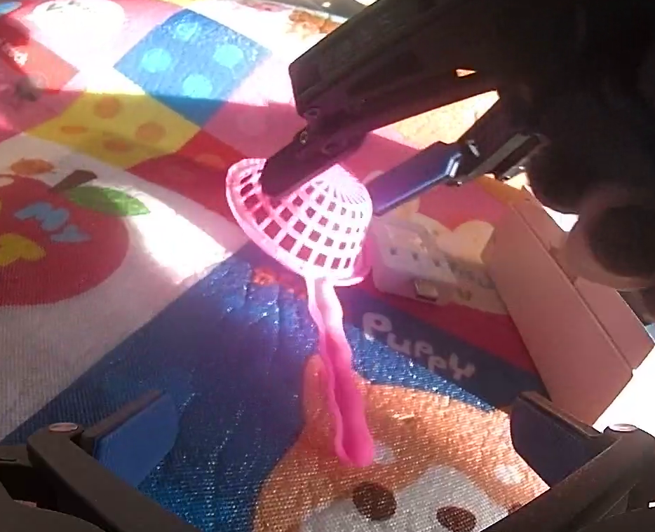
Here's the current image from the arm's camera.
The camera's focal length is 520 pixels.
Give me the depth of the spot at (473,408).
23.0 cm
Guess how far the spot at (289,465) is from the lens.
16.7 cm
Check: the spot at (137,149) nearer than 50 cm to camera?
Yep
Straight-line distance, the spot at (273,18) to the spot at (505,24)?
36.5 cm
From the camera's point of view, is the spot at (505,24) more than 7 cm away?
Yep
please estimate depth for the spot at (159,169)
32.2 cm
